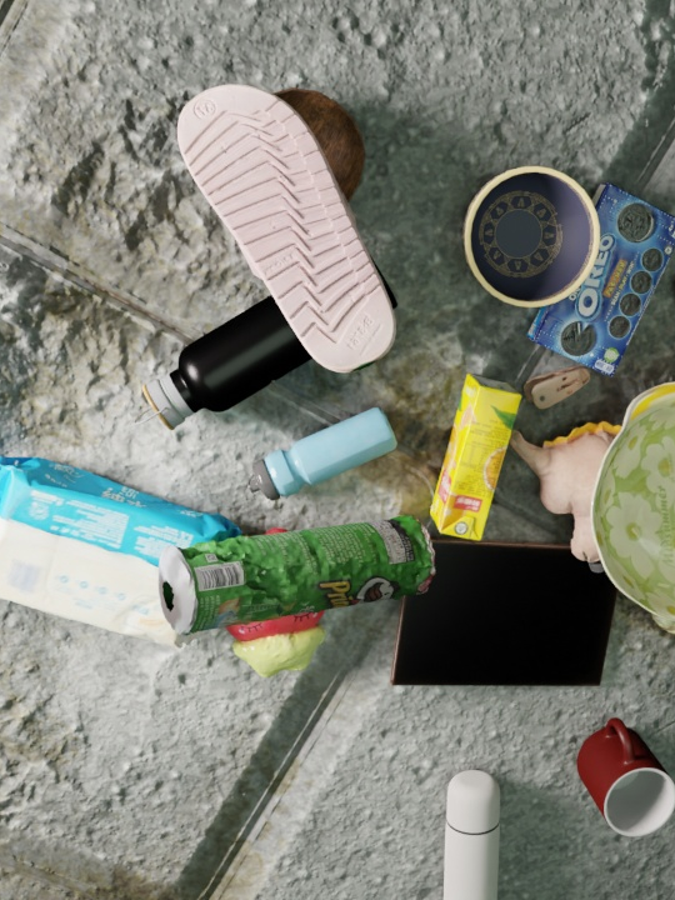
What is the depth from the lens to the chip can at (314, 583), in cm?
94.2
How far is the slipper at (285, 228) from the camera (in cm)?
88.3
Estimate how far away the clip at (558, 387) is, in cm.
100.9
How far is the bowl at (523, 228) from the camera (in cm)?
95.5
